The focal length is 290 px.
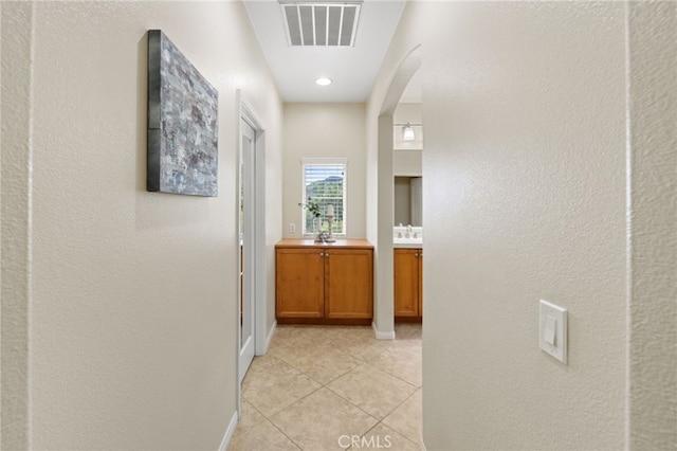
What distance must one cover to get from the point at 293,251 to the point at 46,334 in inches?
110

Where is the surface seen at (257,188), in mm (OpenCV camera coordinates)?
(-757, -342, 2754)

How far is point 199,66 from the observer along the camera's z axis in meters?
1.29

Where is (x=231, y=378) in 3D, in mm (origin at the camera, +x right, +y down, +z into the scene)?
(-650, 925, 1780)

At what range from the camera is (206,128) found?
132 centimetres

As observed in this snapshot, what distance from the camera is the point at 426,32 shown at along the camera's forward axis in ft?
5.17

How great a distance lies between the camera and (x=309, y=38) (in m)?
2.42

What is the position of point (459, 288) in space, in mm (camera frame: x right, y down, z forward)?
(494, 257, 1200)

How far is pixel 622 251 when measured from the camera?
0.51 meters

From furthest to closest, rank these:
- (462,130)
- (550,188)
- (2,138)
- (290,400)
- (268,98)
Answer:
1. (268,98)
2. (290,400)
3. (462,130)
4. (550,188)
5. (2,138)

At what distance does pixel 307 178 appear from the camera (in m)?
3.99

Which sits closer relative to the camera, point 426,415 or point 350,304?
point 426,415

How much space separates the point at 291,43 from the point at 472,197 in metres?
2.22

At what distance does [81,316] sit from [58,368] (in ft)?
0.37

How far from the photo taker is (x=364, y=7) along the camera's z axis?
6.79ft

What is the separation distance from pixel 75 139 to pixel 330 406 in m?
2.05

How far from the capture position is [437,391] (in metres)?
1.43

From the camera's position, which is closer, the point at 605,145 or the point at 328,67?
the point at 605,145

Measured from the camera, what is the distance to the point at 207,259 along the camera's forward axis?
143 centimetres

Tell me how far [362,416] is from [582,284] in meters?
1.78

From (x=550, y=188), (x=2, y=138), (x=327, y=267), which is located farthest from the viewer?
(x=327, y=267)

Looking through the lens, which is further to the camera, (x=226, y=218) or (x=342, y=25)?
(x=342, y=25)

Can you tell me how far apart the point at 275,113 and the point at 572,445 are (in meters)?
3.43
